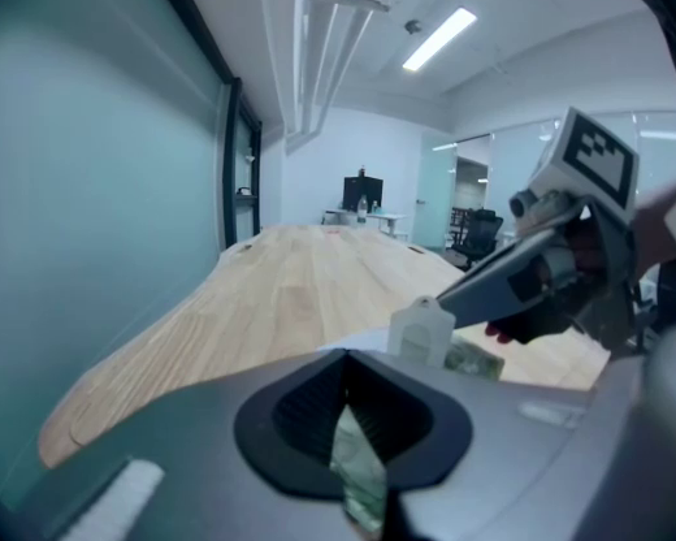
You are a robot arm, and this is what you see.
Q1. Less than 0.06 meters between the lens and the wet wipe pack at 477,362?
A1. No

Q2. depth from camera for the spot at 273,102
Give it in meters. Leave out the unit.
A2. 1.340

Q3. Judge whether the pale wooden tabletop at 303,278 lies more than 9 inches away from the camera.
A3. Yes

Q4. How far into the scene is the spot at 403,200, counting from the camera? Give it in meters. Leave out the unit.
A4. 3.556

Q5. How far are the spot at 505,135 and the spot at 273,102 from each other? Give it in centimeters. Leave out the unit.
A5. 349.5

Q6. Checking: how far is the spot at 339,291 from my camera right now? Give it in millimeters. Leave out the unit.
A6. 398

